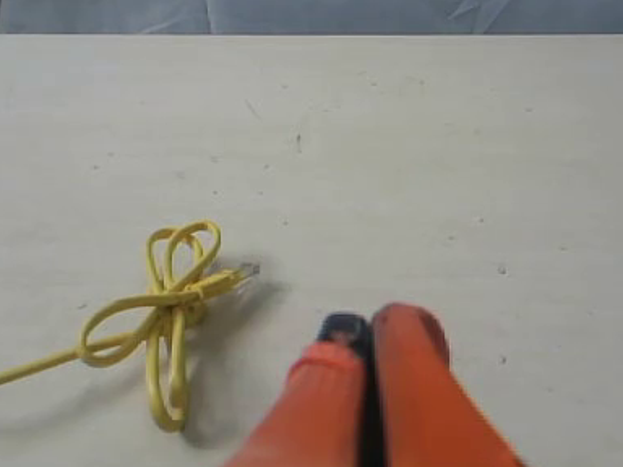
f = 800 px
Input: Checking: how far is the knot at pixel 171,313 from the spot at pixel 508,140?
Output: 26.2 centimeters.
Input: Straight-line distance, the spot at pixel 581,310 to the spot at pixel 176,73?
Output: 38.0 centimeters.
